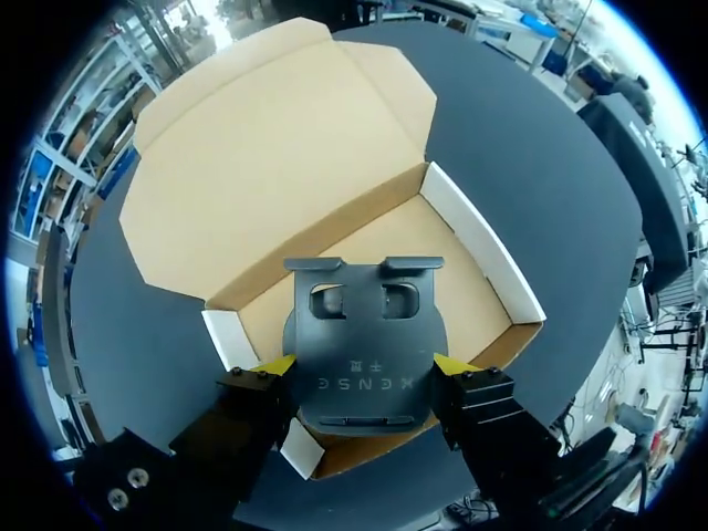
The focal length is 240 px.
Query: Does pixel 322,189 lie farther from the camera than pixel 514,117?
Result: no
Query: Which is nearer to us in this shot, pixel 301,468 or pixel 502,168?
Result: pixel 301,468
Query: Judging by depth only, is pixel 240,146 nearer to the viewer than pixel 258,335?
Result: yes
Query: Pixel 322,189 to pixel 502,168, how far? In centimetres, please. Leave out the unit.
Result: 19.0
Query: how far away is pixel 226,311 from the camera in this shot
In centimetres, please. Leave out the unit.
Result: 16.0
